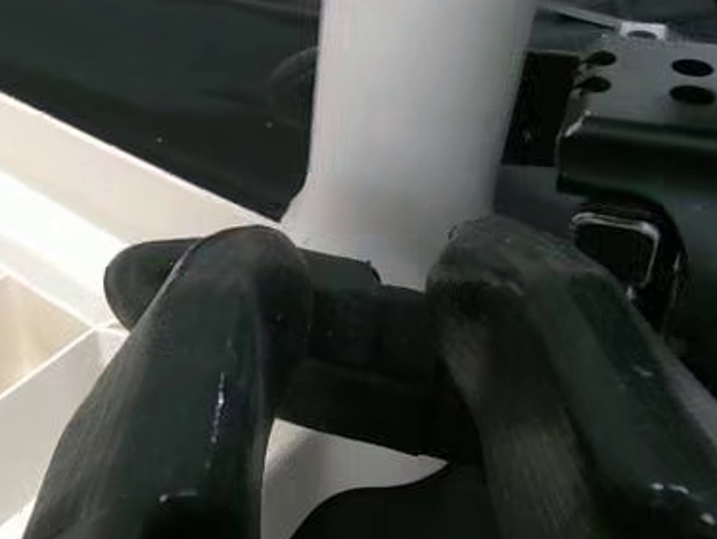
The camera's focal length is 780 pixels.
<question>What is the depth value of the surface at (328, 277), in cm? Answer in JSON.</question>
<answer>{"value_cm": 12.1}</answer>
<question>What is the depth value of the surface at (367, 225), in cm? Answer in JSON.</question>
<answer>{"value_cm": 14.2}</answer>
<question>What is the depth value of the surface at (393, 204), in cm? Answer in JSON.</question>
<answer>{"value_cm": 13.8}</answer>
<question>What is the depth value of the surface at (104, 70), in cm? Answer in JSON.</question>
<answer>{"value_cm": 32.9}</answer>
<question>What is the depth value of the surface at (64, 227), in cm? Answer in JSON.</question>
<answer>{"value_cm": 22.0}</answer>
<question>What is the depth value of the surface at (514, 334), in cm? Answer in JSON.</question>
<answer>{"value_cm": 7.6}</answer>
